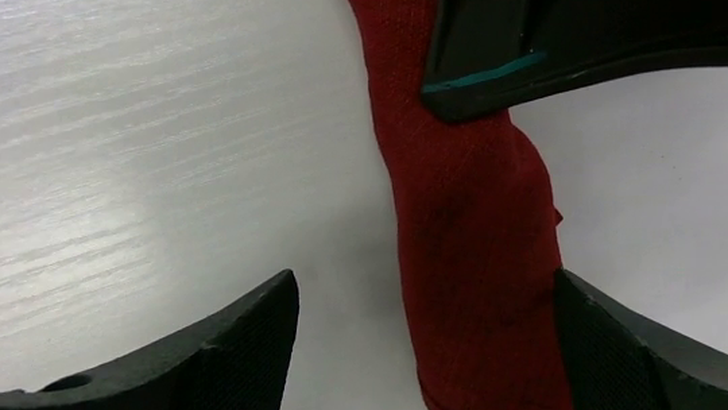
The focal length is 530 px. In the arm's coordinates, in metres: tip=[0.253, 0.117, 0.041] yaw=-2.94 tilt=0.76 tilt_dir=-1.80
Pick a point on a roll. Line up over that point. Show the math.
Roll: pixel (472, 233)
Going straight down, the gripper lands at: (413, 274)
Offset right in the picture ≈ 0.015 m
Offset up in the picture ≈ 0.013 m
Picture right, in the arm's axes = (cos(yaw), sin(yaw)) = (cos(-2.94), sin(-2.94)) = (-0.980, -0.200)
Picture up, in the arm's axes = (-sin(yaw), cos(yaw)) = (0.200, -0.980)
Move = offset right × picture right + offset up × picture up = 0.015 × (-0.980, -0.200) + 0.013 × (0.200, -0.980) = (-0.012, -0.016) m
New position = tip + move = (0.253, 0.117) + (-0.012, -0.016) = (0.241, 0.101) m
Length of the move = √((-0.012)² + (-0.016)²) = 0.02000 m
Already lined up (within 0.02 m)? 0.02000 ≥ 0.02, so no
